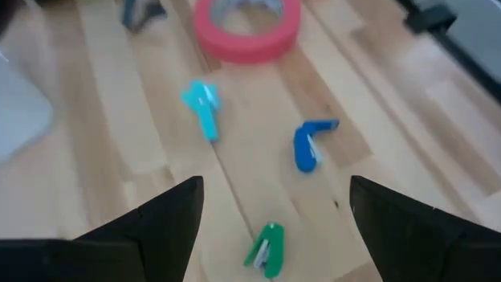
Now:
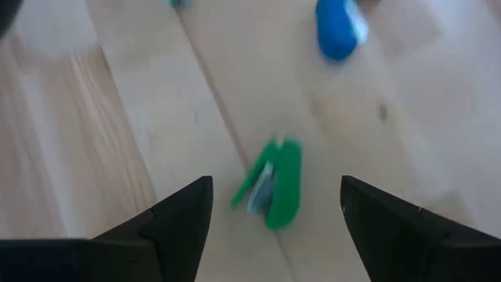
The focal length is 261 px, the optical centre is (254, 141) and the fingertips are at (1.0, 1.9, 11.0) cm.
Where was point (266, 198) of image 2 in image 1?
[265, 258]
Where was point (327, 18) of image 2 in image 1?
[299, 148]
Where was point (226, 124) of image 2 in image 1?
[241, 213]
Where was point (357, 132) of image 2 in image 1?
[320, 218]
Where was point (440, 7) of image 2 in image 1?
[370, 136]
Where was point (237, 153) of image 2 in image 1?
[247, 231]
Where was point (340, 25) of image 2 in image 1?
[306, 153]
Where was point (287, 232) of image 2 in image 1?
[278, 279]
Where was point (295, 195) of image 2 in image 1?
[282, 256]
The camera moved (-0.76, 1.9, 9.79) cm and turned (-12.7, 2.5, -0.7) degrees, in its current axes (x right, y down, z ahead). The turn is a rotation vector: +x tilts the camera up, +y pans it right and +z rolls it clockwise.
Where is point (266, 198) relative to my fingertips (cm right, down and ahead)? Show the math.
In image 1: (265, 258)
Lens distortion: small
Without the rotation = (265, 258) rotated by (12.7, -2.5, 0.7) degrees = (252, 194)
Parallax in x = 252 - 266 = -14 px
Pixels from centre = 252 - 254 = -2 px
Depth = (focal length * move right - pixels from centre * move ahead) / parallax = (261 * (-0.76) - (-2) * 9.79) / (-14) = (-198.36 - (-19.58)) / (-14) = -178.78 / (-14) = 12.8 cm
Right of the camera = (x - centre x) * depth / focal length = (266 - 254) * 12.8 / 261 = 0.6 cm
Down from the camera = (y - centre y) * depth / focal length = (198 - 141) * 12.8 / 261 = 2.8 cm
Offset = (right, down, depth) - fingertips = (0.6, 2.8, 12.8) - (1.0, 1.9, 11.0) = (-0.4, 0.9, 1.8) cm
Would closing now pinch that exact spot? maybe
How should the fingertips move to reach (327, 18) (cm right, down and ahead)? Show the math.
In image 1: (299, 148)
Lens distortion: small
Without the rotation = (299, 148) rotated by (12.7, -2.5, 0.7) degrees = (288, 90)
Parallax in y = 90 - 18 = 72 px
Pixels from centre = 90 - 141 = -51 px
Depth = (focal length * move down - pixels from centre * move ahead) / parallax = (261 * 1.9 - (-51) * 9.79) / 72 = (495.9 - (-499.29)) / 72 = 995.19 / 72 = 13.8 cm
Right of the camera = (x - centre x) * depth / focal length = (327 - 254) * 13.8 / 261 = 3.9 cm
Down from the camera = (y - centre y) * depth / focal length = (18 - 141) * 13.8 / 261 = -6.5 cm
Offset = (right, down, depth) - fingertips = (3.9, -6.5, 13.8) - (1.0, 1.9, 11.0) = (2.9, -8.4, 2.8) cm
Would closing now pinch that exact spot? no
